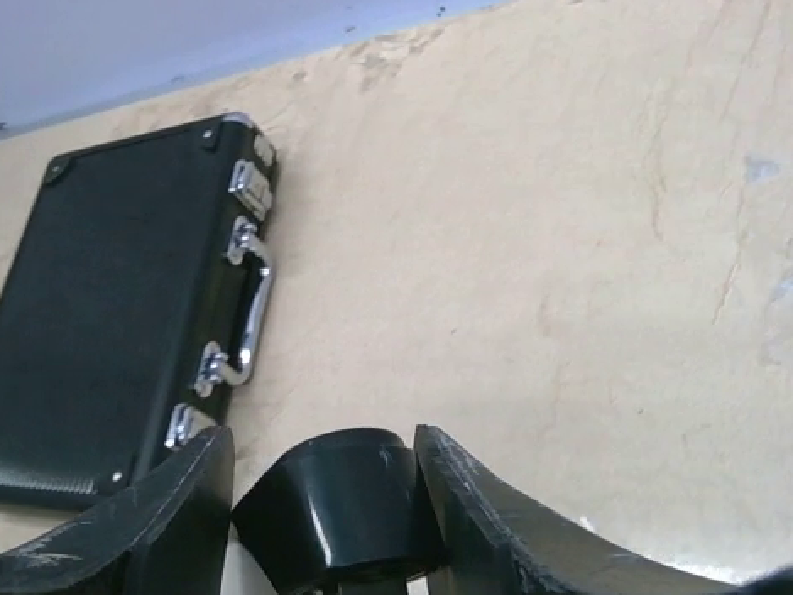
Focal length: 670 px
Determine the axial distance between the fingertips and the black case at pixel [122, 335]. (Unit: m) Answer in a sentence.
The forward offset of the black case from the gripper's fingertips along the gripper's pointing direction is 0.211 m.
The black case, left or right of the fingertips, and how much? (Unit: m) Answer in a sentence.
The side offset from the fingertips to the black case works out to 0.135 m to the left.
